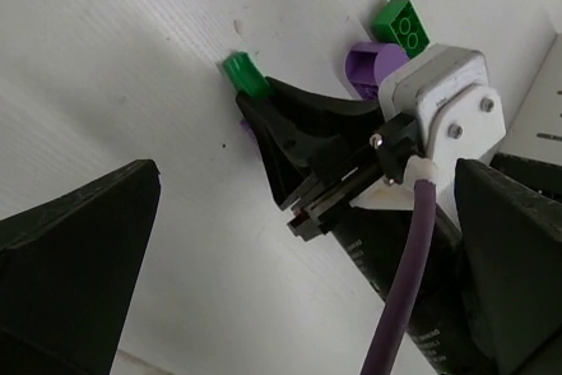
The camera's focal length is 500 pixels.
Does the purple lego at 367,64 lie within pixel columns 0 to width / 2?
no

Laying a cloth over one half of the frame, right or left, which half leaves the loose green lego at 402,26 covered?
right

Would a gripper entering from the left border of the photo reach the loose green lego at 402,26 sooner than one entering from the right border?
no

